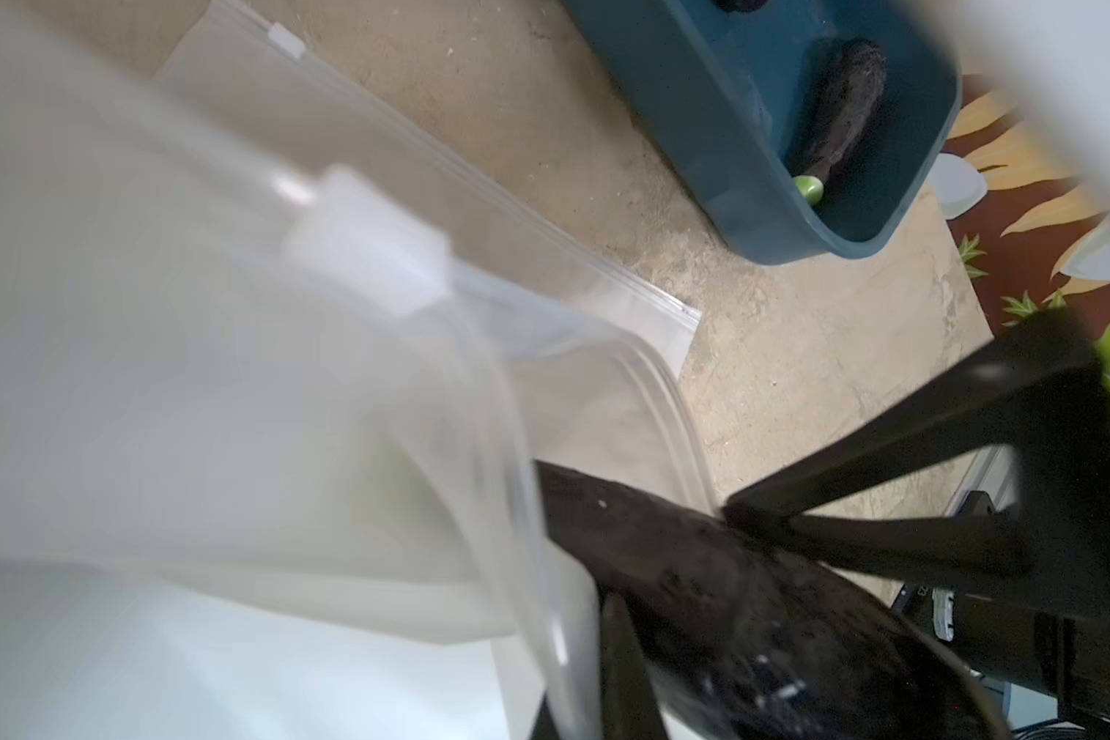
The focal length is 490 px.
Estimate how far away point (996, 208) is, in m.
0.496
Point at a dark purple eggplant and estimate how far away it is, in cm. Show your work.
Pixel: (785, 664)
Edges: (703, 735), (826, 568)
Size in the image = sqrt((826 - 703)**2 + (735 - 568)**2) = 207 px
Physical size ~ 3.9 cm
Distance from the camera = focal length * physical size / size in the image = 490 * 3.9 / 207 = 9.2 cm
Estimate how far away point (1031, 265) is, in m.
0.495
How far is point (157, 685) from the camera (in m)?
0.148
